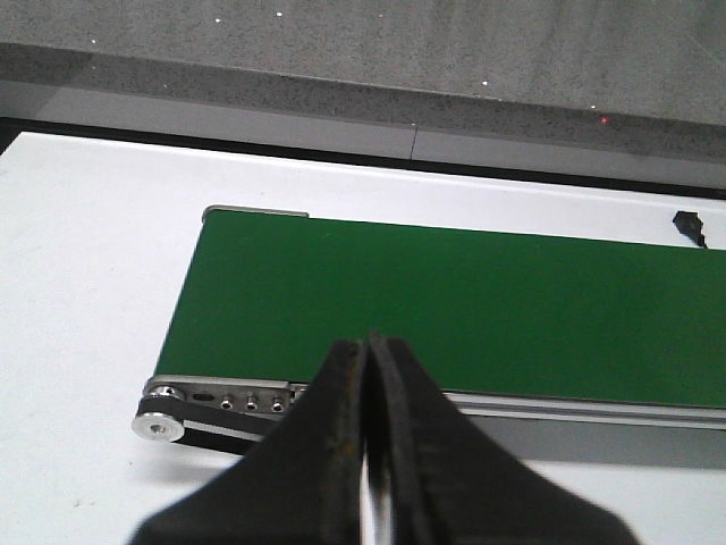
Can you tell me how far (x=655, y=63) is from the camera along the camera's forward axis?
0.67 m

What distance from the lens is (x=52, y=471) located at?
13.25 inches

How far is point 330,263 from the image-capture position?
0.40 metres

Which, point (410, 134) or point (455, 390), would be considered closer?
point (455, 390)

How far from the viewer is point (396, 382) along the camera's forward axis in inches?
3.78

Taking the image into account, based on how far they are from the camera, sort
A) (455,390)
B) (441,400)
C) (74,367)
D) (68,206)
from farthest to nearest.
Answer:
(68,206) → (74,367) → (455,390) → (441,400)

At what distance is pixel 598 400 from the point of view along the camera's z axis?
1.103 ft

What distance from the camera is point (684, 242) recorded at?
1.873 ft

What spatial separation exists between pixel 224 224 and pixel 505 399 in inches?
9.11

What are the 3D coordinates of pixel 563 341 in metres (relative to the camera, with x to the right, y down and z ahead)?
(0.131, 0.062, 0.367)

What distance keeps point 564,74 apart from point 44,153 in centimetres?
55.3

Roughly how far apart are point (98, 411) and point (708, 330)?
415mm

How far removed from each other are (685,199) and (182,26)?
1.919ft

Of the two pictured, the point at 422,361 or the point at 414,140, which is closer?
the point at 422,361

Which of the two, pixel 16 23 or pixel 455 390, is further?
pixel 16 23

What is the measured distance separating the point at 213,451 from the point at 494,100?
0.41 meters

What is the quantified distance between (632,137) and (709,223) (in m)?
0.13

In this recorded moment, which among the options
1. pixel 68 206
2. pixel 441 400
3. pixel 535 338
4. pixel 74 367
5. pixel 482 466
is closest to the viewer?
pixel 482 466

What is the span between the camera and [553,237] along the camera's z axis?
1.464 ft

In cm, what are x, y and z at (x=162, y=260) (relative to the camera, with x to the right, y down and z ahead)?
(-17.1, 1.1, 47.4)

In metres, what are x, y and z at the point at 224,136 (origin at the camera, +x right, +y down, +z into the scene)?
(-0.151, -0.119, 0.601)

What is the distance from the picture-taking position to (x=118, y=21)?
0.59 m

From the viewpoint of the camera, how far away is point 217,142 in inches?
23.85
